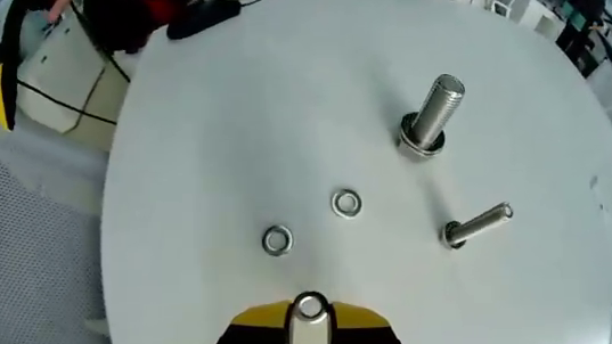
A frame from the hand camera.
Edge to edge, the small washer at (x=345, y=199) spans 1.9 cm.
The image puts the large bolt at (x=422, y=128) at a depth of 13.9 cm.
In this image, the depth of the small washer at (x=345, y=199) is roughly 15.6 cm.
